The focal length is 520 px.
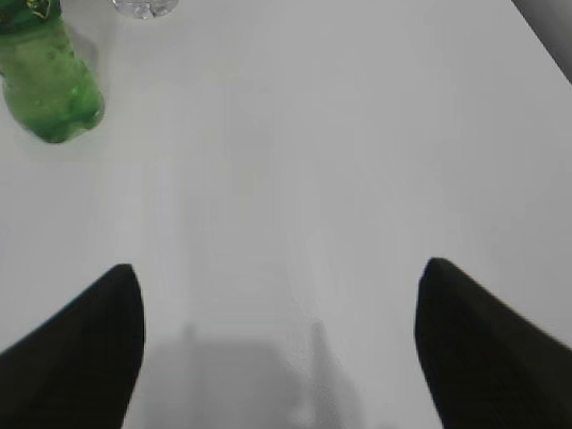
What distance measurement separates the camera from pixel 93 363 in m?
0.094

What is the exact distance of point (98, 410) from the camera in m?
0.098

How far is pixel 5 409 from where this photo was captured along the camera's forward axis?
0.228 feet

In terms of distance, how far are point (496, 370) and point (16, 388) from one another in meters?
0.070

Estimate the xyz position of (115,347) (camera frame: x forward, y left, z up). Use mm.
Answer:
(104, 33, -26)

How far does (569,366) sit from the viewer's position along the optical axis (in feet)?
0.253

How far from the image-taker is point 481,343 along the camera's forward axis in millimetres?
88

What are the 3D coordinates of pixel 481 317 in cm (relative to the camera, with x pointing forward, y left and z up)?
(9.1, -3.4, -1.8)

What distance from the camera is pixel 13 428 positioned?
0.223 feet

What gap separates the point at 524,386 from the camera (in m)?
0.074

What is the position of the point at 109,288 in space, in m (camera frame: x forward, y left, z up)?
(0.105, 0.035, -0.015)

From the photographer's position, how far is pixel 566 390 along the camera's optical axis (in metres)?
0.071

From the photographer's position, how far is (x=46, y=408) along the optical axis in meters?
0.077
